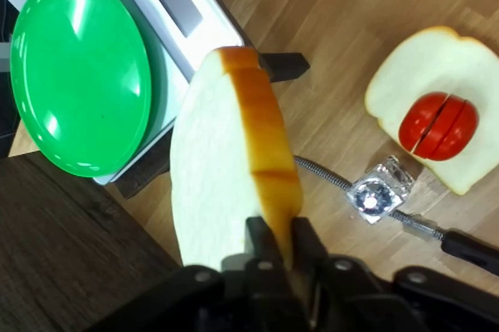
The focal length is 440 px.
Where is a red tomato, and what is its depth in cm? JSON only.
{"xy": [439, 126], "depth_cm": 35.8}
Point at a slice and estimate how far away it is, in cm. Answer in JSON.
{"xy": [232, 166], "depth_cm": 18.4}
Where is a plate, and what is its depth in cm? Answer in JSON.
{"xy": [79, 72], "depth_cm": 39.7}
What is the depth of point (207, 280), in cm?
11.8
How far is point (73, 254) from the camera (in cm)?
57.3
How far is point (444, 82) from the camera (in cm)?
38.4
